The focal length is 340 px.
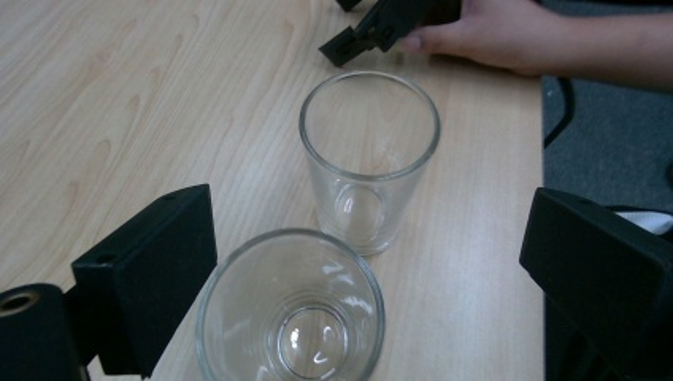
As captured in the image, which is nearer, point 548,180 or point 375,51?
point 375,51

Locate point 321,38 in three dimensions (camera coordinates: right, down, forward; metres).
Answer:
(-0.013, -0.150, 0.339)

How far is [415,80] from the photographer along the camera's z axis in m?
0.31

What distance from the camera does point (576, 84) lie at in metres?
1.07

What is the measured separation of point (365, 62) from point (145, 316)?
0.993 feet

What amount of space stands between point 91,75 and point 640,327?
40.8cm

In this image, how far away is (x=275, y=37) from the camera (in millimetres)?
342

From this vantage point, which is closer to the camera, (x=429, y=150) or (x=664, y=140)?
(x=429, y=150)

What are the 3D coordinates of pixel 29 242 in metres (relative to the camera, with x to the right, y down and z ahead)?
(-0.219, 0.037, 0.244)

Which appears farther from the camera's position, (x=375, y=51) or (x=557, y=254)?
(x=375, y=51)

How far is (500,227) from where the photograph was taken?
24.4 centimetres

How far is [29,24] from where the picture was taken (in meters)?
0.36

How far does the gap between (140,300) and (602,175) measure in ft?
3.73

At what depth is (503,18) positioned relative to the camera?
0.27m

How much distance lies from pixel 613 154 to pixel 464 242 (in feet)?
3.24

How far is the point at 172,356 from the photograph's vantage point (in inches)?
8.19

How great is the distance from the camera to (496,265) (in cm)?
23.1
